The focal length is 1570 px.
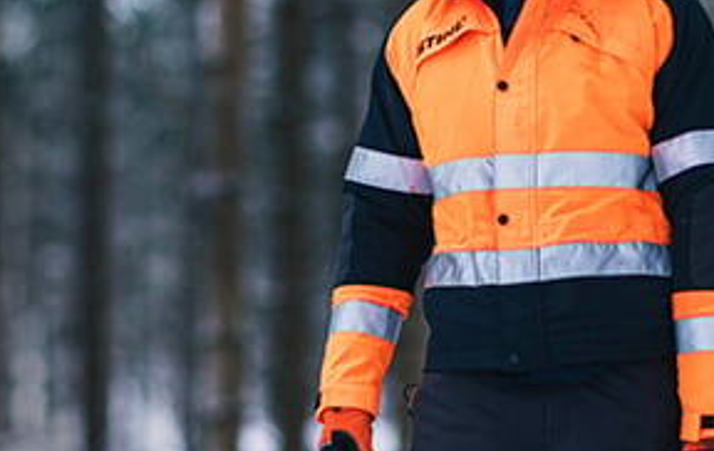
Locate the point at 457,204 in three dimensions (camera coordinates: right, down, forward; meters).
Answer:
(0.26, -0.05, 4.01)

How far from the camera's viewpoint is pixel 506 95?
12.9 feet

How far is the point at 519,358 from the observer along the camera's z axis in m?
3.84

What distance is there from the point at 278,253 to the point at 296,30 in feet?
6.89

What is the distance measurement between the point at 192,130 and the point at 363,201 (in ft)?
60.2

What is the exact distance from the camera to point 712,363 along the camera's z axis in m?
3.69

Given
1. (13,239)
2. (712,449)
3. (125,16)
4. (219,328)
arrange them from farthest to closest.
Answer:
(13,239) → (125,16) → (219,328) → (712,449)

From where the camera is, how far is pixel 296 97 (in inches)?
565

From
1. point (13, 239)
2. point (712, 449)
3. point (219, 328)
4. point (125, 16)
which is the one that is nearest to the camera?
point (712, 449)

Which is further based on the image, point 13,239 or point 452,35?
point 13,239

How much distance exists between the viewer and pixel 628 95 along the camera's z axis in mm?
3912

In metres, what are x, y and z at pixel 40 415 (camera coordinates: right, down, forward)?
(-8.25, 4.94, 41.26)

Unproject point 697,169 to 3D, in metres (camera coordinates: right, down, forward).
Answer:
(0.84, -0.14, 3.85)

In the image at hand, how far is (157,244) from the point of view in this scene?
37.5 metres

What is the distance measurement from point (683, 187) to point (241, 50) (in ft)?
30.2

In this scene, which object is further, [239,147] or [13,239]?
[13,239]

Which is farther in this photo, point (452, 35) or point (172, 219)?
point (172, 219)

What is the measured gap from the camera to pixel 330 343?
13.8ft

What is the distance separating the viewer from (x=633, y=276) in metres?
3.85

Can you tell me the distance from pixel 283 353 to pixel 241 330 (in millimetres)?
1702

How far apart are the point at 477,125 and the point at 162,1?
69.5 feet

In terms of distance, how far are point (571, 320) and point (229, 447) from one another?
29.5 feet

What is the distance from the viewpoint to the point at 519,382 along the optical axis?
3.91m
